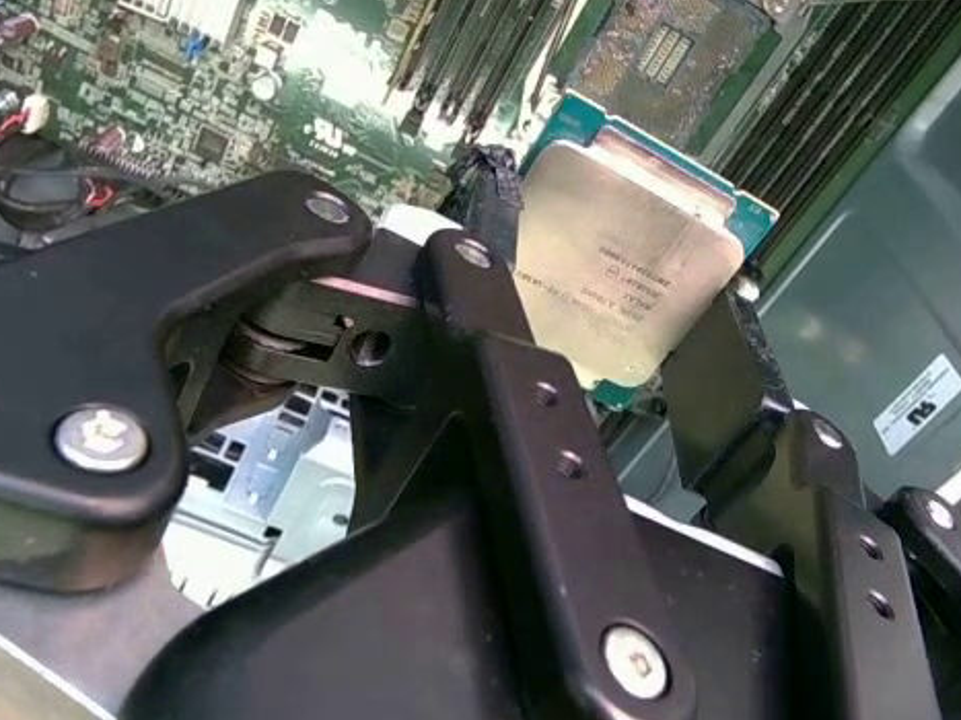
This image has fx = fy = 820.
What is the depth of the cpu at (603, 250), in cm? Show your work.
Physical span ≈ 4.1 cm
Opposite edges: (523, 201), (702, 311)
Span in pixels = √((702 − 523)² + (311 − 201)²) = 210 px
Distance = focal length × physical span ÷ span in pixels = 820 × 4.1 ÷ 210 = 16.0 cm
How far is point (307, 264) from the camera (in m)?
0.10
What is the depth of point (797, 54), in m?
0.29
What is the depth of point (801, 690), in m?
0.08
